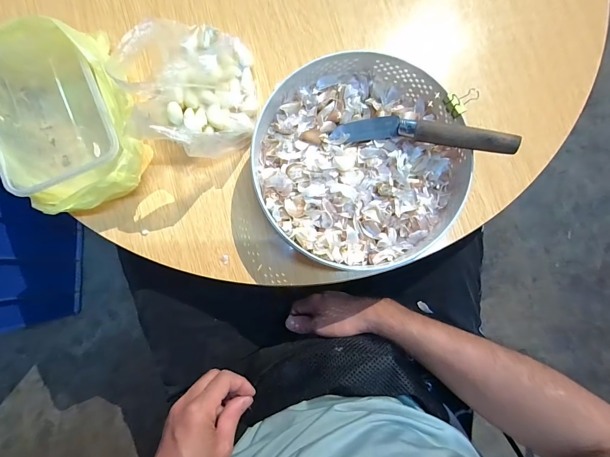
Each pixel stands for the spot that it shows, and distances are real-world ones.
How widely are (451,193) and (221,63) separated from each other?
12.42 inches

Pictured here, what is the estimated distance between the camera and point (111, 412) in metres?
0.82

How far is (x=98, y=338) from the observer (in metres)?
0.84

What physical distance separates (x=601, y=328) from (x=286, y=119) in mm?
1155

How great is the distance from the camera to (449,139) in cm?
30.2

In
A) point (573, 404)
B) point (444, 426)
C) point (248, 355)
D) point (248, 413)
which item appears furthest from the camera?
point (248, 355)

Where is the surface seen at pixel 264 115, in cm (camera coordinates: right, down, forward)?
(-4.5, -12.3, 32.8)

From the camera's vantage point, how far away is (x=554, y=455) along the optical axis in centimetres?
28.8

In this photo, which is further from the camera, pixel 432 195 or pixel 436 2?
pixel 436 2

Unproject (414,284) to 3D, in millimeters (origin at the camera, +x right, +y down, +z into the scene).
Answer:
(157, 81, 432)

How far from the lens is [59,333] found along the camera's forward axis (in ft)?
2.80

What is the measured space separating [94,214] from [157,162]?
101mm

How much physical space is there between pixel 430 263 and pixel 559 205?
810 mm

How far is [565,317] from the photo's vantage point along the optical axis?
0.91m

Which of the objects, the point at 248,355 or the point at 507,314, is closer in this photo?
the point at 248,355

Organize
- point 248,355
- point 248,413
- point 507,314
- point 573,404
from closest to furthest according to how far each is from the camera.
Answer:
point 573,404 → point 248,413 → point 248,355 → point 507,314

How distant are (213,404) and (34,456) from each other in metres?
0.94

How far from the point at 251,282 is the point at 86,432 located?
0.85m

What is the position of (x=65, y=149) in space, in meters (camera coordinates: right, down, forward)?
(-0.305, -0.100, 0.382)

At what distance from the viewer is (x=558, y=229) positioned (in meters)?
0.93

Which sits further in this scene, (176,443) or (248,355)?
(248,355)

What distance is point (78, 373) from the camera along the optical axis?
0.82 metres

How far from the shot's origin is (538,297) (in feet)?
2.97
